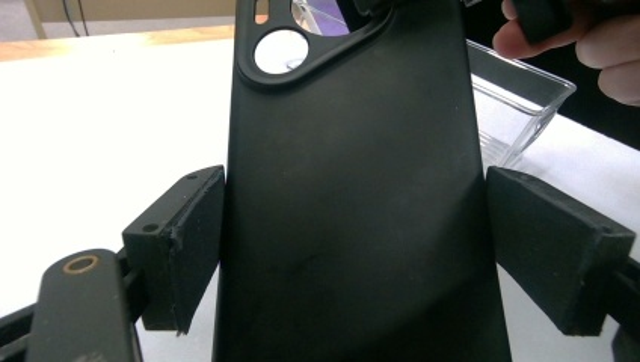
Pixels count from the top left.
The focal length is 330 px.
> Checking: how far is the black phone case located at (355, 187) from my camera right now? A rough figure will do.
The black phone case located at (355, 187) has a depth from the camera of 9 centimeters.
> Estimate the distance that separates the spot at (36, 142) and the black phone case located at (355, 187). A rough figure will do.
The distance from the spot at (36, 142) to the black phone case located at (355, 187) is 25 centimeters.
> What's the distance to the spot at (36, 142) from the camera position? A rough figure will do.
The distance from the camera to the spot at (36, 142) is 22 centimeters.
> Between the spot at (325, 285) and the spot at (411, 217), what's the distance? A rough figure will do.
The distance of the spot at (325, 285) from the spot at (411, 217) is about 3 centimeters.
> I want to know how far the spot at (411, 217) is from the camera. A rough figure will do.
The distance between the lens and the spot at (411, 217) is 8 centimeters.
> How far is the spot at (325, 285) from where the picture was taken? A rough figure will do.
Seen from the camera, the spot at (325, 285) lies at a depth of 8 centimeters.
